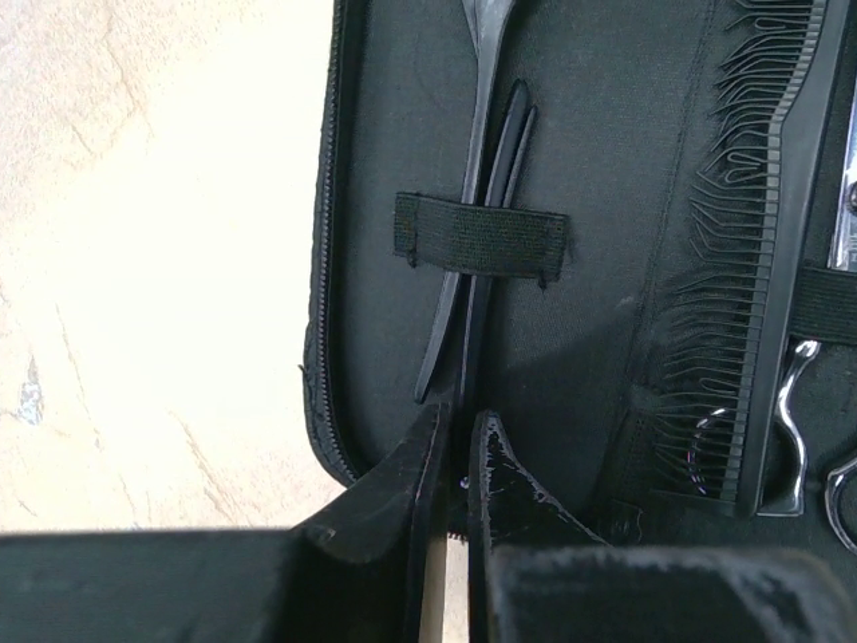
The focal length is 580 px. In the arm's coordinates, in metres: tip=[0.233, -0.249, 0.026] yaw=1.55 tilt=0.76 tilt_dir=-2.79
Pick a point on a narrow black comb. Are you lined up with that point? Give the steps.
Narrow black comb: pixel (729, 302)
Where the gripper would land if it went straight down: (471, 415)
Error right in the picture ~ 0.061 m
Error up in the picture ~ 0.033 m
Picture right, in the arm's axes = (cos(yaw), sin(yaw)) = (cos(1.55), sin(1.55)) = (0.021, 1.000)
Picture up, in the arm's axes = (-sin(yaw), cos(yaw)) = (-1.000, 0.021)
Move = error right * picture right + error up * picture up = 0.061 * (0.021, 1.000) + 0.033 * (-1.000, 0.021) = (-0.032, 0.062) m
Target = tip + move = (0.233, -0.249) + (-0.032, 0.062) = (0.201, -0.187) m
Length of the move = sqrt((-0.032)**2 + 0.062**2) = 0.070 m
Lined up (within 0.02 m)? 0.070 >= 0.02, so no
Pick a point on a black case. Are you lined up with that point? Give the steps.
Black case: pixel (613, 59)
Where the gripper would land if it went straight down: (471, 415)
Error right in the picture ~ 0.034 m
Error up in the picture ~ 0.087 m
Picture right, in the arm's axes = (cos(yaw), sin(yaw)) = (cos(1.55), sin(1.55)) = (0.021, 1.000)
Picture up, in the arm's axes = (-sin(yaw), cos(yaw)) = (-1.000, 0.021)
Move = error right * picture right + error up * picture up = 0.034 * (0.021, 1.000) + 0.087 * (-1.000, 0.021) = (-0.086, 0.036) m
Target = tip + move = (0.233, -0.249) + (-0.086, 0.036) = (0.147, -0.213) m
Length of the move = sqrt((-0.086)**2 + 0.036**2) = 0.093 m
Lined up (within 0.02 m)? 0.093 >= 0.02, so no
